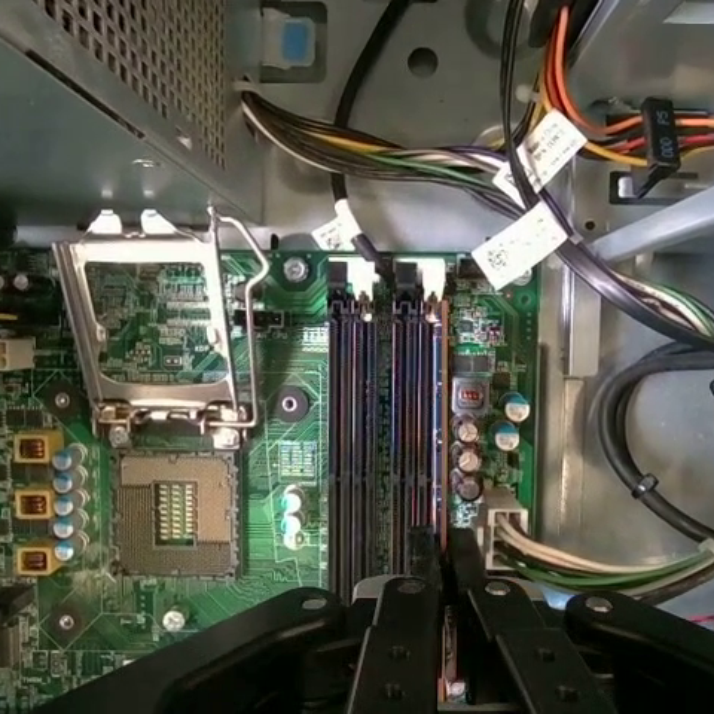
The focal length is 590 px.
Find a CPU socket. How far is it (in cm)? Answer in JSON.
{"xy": [179, 513], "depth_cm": 19.3}
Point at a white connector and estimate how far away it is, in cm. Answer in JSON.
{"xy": [503, 524], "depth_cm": 17.0}
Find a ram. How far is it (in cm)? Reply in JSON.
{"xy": [441, 432], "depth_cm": 18.6}
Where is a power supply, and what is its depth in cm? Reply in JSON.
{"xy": [75, 89], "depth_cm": 8.5}
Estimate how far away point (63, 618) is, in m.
0.20
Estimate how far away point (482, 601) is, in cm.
11.2
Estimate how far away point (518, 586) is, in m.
0.12
